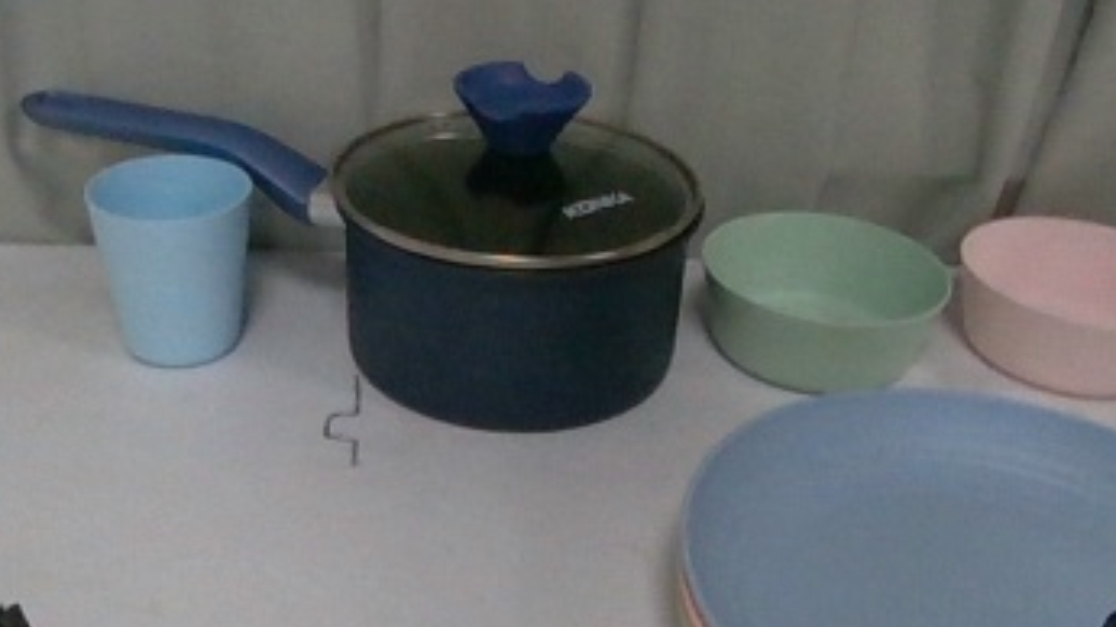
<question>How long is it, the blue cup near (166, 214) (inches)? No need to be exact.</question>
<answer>4</answer>
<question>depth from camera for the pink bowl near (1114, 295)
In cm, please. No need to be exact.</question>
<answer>67</answer>
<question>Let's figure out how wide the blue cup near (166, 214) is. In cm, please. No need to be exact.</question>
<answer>6</answer>
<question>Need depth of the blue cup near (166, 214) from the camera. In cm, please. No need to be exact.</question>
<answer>63</answer>
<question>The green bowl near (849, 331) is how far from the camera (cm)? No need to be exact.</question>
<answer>59</answer>
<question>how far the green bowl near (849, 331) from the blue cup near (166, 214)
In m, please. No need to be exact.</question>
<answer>0.33</answer>
